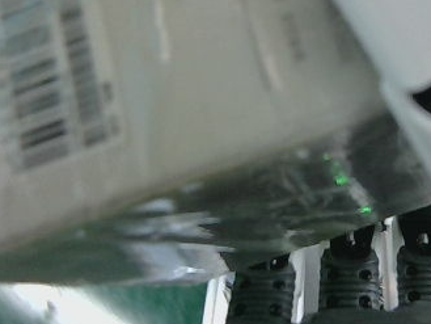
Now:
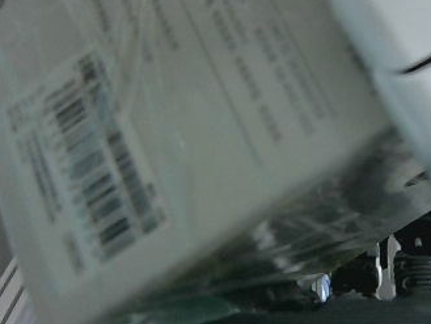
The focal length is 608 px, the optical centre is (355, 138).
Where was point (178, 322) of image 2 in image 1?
on the gripper
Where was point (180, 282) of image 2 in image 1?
on the gripper
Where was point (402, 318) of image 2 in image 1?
on the gripper
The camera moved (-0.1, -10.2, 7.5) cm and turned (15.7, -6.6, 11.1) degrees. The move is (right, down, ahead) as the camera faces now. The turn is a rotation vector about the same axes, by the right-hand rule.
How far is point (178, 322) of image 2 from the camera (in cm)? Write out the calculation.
Same point in image 1: it moves with the camera, so can't triangulate
Depth ≈ 11.3 cm
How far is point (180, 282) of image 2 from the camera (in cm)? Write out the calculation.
Same point in image 1: it moves with the camera, so can't triangulate
Depth ≈ 9.6 cm
